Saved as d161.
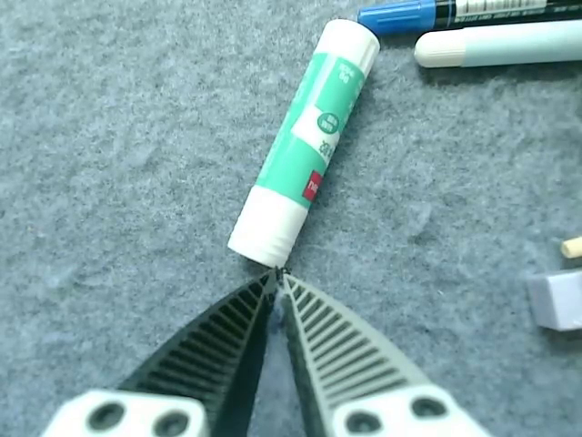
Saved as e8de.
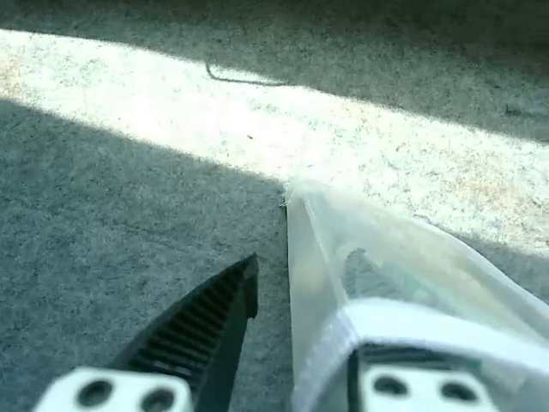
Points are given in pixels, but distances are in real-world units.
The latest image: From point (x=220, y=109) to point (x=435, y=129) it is 16.7cm.
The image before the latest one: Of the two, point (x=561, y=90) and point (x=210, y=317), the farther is point (x=561, y=90).
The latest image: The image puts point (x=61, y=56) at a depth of 31.4cm.
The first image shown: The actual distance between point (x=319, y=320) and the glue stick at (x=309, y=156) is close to 5.0cm.
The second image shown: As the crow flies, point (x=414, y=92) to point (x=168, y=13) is 21.3cm.
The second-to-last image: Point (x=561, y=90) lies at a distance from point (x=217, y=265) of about 12.9cm.
